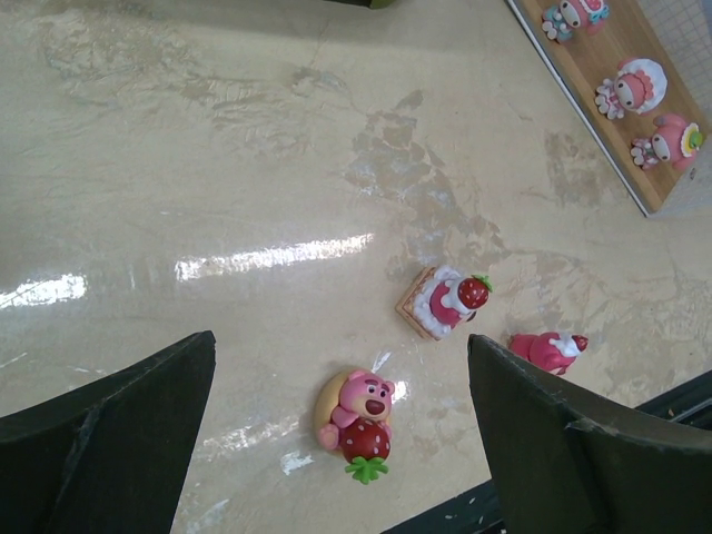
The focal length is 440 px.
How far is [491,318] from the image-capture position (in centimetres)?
38.1

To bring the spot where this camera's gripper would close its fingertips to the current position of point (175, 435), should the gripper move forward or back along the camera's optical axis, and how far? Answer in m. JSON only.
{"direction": "back", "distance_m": 0.033}

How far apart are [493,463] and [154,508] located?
3.45 inches

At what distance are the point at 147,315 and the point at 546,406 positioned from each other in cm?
25.1

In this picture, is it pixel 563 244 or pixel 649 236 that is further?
pixel 649 236

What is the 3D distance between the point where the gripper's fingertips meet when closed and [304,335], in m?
0.166

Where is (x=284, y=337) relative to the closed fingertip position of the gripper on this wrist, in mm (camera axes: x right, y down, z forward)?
(-47, 22, 155)

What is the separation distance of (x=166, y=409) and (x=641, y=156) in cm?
52.9

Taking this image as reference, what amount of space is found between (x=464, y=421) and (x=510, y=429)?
268 mm

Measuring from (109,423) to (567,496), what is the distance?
0.289 ft

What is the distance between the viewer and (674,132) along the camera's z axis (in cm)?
43.2

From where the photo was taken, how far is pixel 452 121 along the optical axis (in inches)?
15.50

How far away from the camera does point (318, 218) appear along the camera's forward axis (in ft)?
1.070

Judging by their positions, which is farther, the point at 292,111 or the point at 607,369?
the point at 607,369

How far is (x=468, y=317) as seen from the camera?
0.311 metres

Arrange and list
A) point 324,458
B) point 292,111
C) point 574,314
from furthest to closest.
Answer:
point 574,314 → point 292,111 → point 324,458

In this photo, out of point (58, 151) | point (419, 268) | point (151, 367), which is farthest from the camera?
point (419, 268)

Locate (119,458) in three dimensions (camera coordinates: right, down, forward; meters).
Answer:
(-0.051, 0.039, 0.089)

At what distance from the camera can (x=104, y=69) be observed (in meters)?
0.278

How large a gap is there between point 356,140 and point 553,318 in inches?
9.76

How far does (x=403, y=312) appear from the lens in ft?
1.104

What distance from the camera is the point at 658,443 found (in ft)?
0.190

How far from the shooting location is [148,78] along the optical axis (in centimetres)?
28.9

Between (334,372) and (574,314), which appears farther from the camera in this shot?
(574,314)

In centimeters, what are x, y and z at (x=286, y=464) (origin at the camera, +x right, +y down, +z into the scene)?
(-5.2, 13.1, 29.2)

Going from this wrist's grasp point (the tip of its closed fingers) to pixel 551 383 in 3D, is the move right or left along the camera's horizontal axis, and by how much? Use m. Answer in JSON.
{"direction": "right", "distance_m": 0.050}

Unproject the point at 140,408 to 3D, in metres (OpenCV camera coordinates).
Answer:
(-0.050, 0.031, 0.097)
